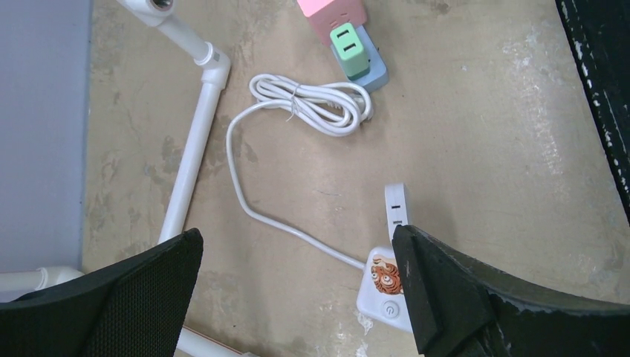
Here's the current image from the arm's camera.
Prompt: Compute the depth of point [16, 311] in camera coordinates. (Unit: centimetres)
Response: I'd say 6.1 centimeters.

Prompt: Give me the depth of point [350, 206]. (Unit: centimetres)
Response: About 36.6 centimeters.

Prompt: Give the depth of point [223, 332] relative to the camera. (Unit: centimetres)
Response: It's about 39.6 centimeters away.

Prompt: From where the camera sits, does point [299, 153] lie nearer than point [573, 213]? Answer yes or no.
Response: no

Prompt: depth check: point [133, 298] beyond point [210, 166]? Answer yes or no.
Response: no

